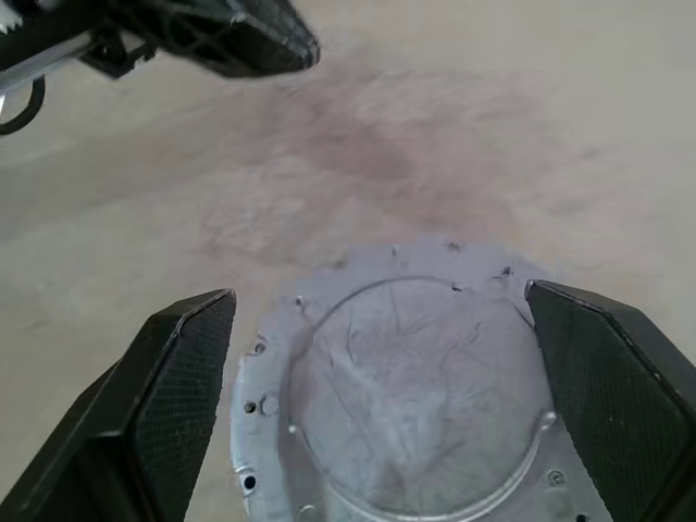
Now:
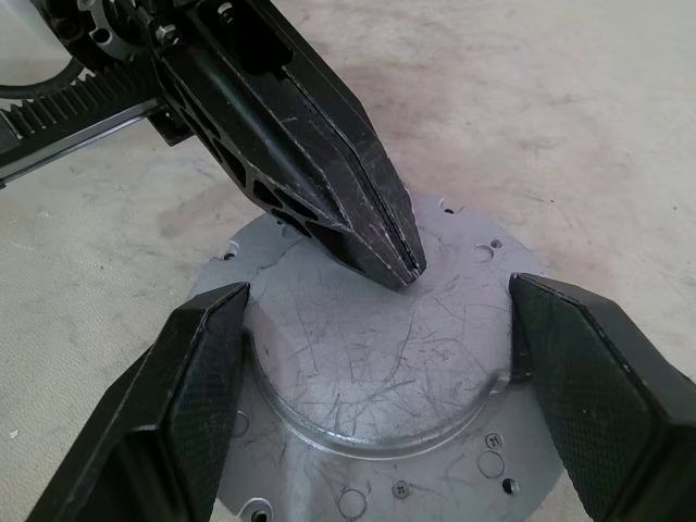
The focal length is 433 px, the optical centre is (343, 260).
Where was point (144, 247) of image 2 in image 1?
hidden
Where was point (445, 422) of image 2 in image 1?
moved
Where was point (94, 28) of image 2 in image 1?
moved
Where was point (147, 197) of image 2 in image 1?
hidden
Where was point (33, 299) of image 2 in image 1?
hidden
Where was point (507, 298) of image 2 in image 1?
moved
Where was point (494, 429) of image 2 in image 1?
moved
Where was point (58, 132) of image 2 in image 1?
moved
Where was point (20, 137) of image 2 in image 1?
moved
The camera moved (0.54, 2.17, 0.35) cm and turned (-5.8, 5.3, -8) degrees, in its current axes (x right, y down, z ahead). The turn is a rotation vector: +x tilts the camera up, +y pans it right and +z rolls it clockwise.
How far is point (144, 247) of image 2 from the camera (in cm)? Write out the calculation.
Match in image 1: hidden, so can't triangulate
Depth ≈ 15.4 cm
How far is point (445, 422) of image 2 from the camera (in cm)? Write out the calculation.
Match in image 1: it moved, so can't triangulate
Depth ≈ 8.4 cm
